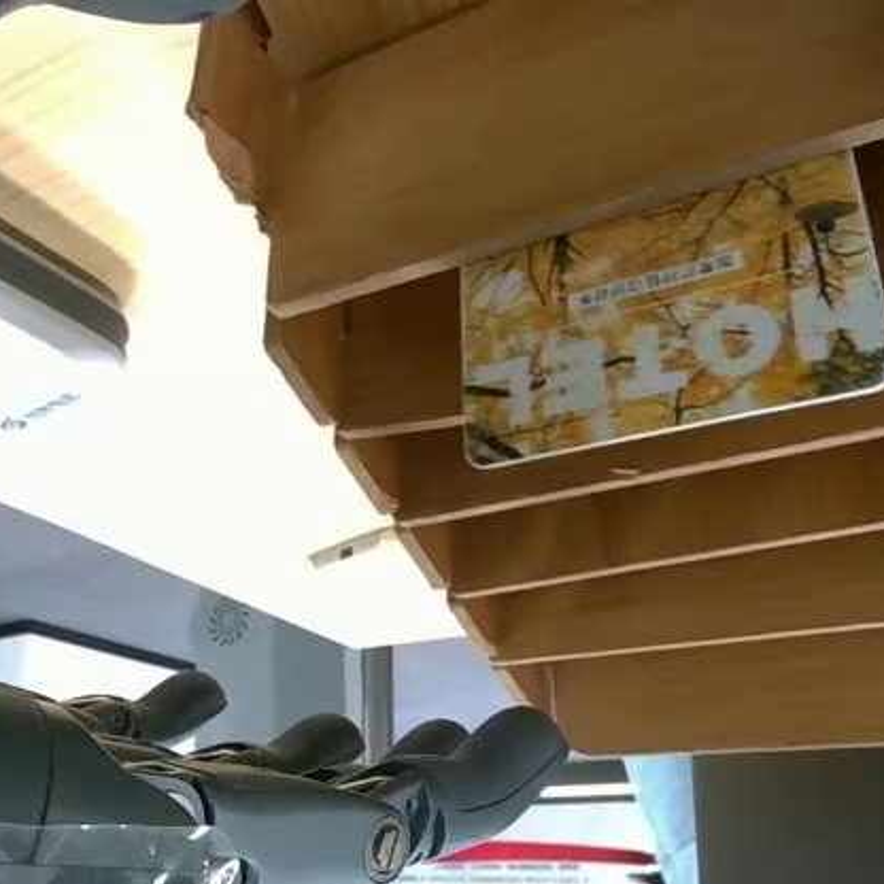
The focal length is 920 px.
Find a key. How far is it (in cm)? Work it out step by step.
Pixel: (678, 309)
Opposite edges: (463, 359), (877, 266)
Span in the image = √((877 - 463)² + (359 - 266)²) = 424 px
Physical span ≈ 5.4 cm
Depth = focal length · physical span / span in the image = 920 · 5.4 / 424 = 11.7 cm
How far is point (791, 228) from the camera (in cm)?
11.8
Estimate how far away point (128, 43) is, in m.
0.200
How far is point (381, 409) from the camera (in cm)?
17.3
